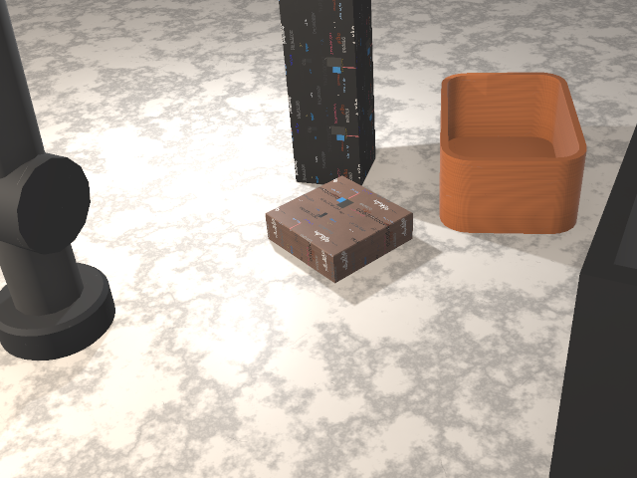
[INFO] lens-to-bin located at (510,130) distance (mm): 922
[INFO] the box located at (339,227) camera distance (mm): 743
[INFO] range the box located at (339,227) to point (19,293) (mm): 288
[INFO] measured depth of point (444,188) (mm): 768
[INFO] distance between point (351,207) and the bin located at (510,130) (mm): 263
